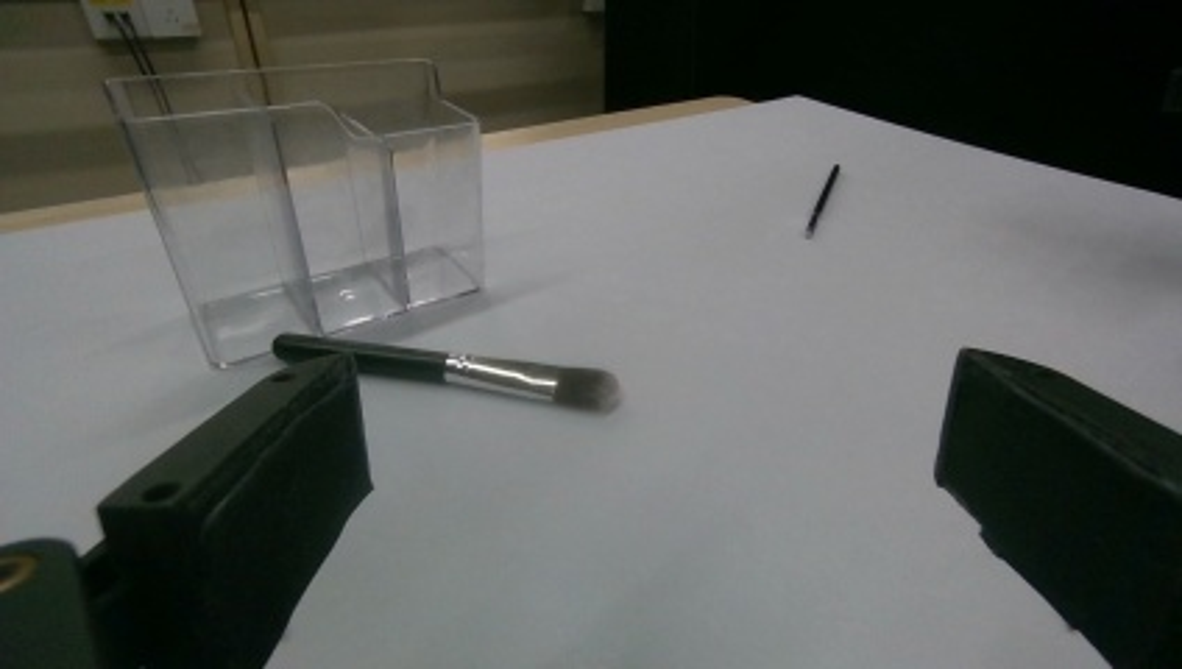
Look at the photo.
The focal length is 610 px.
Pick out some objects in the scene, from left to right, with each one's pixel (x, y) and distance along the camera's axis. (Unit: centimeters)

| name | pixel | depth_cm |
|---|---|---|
| clear plastic organizer | [338, 196] | 23.5 |
| black makeup brush | [584, 388] | 23.8 |

